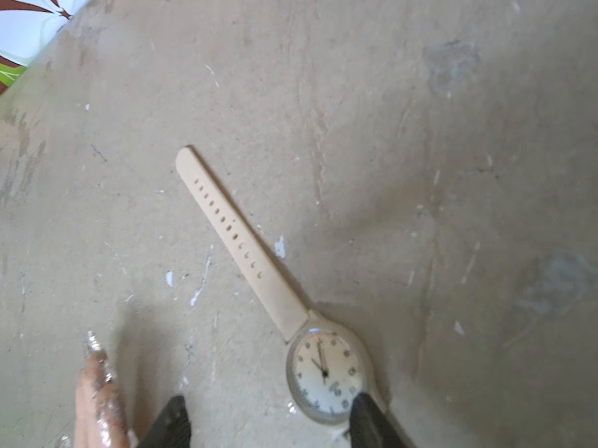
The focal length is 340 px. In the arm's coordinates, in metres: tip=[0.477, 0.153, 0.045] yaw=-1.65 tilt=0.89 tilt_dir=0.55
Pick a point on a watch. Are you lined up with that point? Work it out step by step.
Watch: at (327, 358)
Where the gripper would land, going straight down: (326, 388)
Gap right in the image ≈ 0.001 m
Gap up in the image ≈ 0.010 m
Image right, in the arm's axes = (cos(yaw), sin(yaw)) = (cos(-1.65), sin(-1.65)) = (-0.079, -0.997)
Image up, in the arm's axes = (-sin(yaw), cos(yaw)) = (0.997, -0.079)
Move = gap right × image right + gap up × image up = 0.001 × (-0.079, -0.997) + 0.010 × (0.997, -0.079) = (0.010, -0.002) m
Goal = tip + move = (0.477, 0.153) + (0.010, -0.002) = (0.487, 0.151) m
Length of the move = √(0.010² + (-0.002)²) = 0.010 m
Lined up (within 0.02 m)? 0.010 < 0.02, so yes
